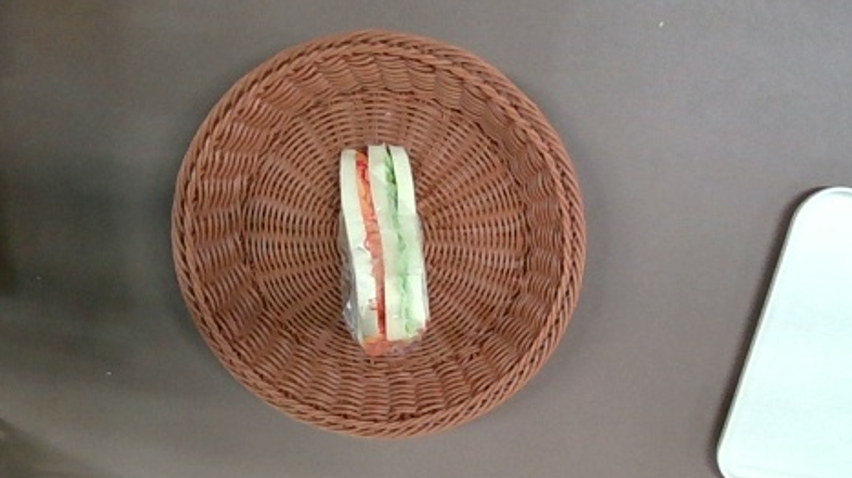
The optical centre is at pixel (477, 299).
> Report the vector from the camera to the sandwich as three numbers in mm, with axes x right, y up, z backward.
-64, 36, -465
